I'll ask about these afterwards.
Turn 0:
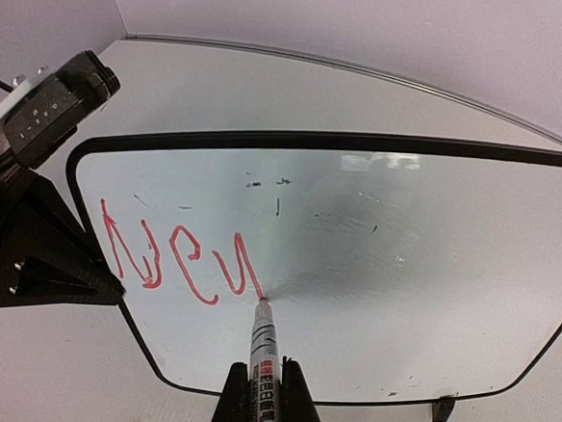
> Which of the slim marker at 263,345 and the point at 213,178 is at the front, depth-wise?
The slim marker at 263,345
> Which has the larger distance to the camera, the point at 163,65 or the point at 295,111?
The point at 163,65
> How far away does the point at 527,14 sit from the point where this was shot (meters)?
0.31 m
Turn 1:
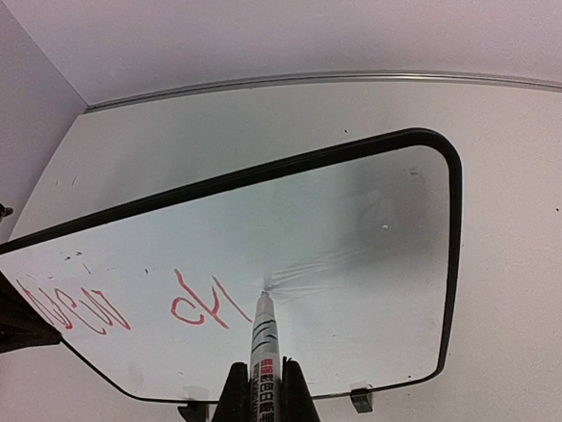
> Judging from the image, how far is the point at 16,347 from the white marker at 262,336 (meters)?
0.25 m
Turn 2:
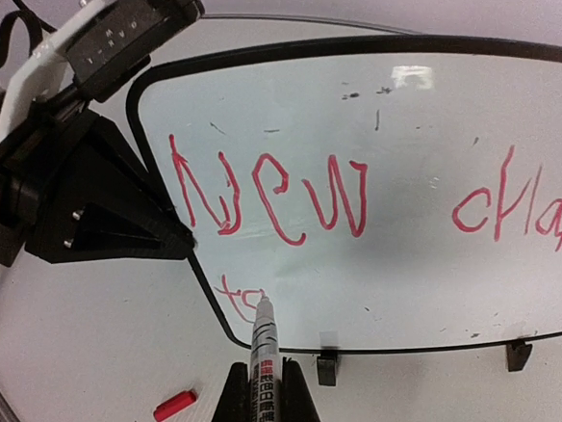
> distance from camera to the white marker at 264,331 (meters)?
0.11 m
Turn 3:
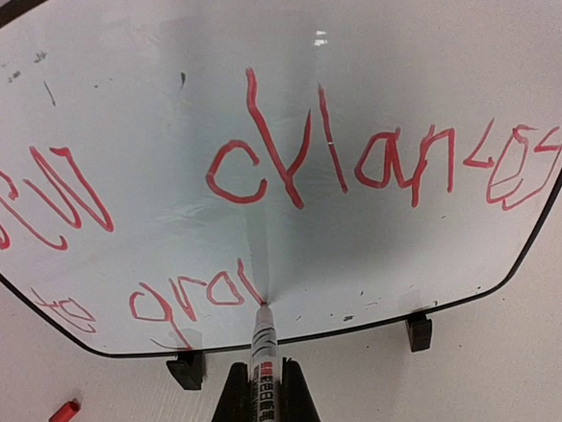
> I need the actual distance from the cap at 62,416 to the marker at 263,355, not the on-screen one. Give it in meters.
0.24 m
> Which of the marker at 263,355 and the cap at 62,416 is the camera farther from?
The cap
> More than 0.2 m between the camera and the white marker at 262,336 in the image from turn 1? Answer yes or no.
No
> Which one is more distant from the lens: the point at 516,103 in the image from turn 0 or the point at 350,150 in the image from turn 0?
The point at 516,103 in the image from turn 0
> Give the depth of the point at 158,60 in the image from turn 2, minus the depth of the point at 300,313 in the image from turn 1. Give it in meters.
0.35 m
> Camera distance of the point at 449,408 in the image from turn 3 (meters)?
0.18 m
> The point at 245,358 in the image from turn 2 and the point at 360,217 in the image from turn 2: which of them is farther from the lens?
The point at 245,358 in the image from turn 2
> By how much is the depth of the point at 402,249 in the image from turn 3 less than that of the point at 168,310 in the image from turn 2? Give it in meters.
0.15 m
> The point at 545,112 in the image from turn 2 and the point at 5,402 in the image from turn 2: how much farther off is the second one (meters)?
0.16 m
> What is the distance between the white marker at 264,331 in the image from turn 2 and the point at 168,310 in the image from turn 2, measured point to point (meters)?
0.22 m
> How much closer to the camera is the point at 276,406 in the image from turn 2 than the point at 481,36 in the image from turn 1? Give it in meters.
0.29 m
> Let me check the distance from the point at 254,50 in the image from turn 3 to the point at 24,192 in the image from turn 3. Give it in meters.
0.10 m
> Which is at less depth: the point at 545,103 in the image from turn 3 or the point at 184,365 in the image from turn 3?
The point at 545,103 in the image from turn 3
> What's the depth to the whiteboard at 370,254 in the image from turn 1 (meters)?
0.15 m
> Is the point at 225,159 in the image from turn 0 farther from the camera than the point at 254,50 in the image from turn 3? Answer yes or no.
Yes
